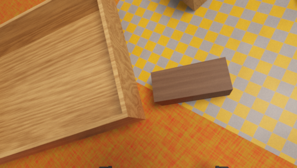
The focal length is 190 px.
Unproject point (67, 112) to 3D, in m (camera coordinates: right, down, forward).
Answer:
(-0.085, 0.030, 0.198)

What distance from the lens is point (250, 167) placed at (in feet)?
0.463

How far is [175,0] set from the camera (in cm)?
19.1

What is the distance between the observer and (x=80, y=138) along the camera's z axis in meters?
0.179

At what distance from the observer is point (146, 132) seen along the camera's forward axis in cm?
17.1

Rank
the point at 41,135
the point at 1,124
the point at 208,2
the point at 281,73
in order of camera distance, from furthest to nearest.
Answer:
the point at 1,124
the point at 41,135
the point at 208,2
the point at 281,73

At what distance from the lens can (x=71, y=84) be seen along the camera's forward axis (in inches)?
8.03

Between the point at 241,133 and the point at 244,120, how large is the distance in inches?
0.40

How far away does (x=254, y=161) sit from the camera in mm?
141

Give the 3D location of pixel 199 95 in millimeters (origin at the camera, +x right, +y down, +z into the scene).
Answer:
(38, 9, 141)

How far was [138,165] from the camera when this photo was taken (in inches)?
6.56

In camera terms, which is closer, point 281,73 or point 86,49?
point 281,73

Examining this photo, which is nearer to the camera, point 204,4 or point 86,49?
point 204,4

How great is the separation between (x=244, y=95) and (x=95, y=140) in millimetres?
141

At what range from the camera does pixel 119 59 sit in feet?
0.527

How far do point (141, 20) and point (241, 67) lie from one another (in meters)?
0.108

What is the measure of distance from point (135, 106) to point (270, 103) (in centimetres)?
10.6
